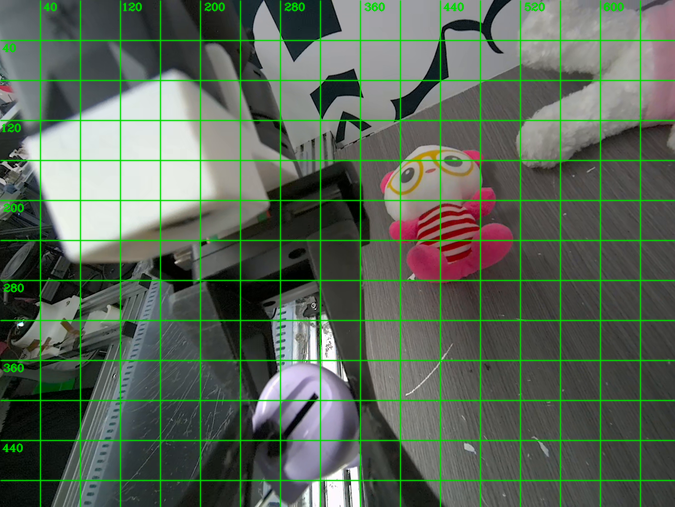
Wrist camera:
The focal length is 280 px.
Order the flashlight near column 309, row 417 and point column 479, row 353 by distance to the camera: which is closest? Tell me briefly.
The flashlight near column 309, row 417, it seems.
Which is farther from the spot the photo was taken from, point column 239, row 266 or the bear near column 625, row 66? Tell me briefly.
The bear near column 625, row 66 is the farther one.
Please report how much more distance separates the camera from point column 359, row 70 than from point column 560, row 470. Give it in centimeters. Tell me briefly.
I'd say 30.7 centimeters.
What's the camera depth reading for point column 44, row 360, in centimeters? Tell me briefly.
64.0 centimeters.
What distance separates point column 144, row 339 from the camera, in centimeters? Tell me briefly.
Point column 144, row 339 sits about 57.0 centimeters away.
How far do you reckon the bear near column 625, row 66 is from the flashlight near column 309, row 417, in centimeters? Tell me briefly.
~48.2 centimeters
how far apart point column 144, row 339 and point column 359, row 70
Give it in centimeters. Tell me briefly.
About 68.4 centimeters.
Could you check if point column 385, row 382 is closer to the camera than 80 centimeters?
Yes
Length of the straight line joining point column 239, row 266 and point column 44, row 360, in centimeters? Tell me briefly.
Just about 90.0 centimeters.
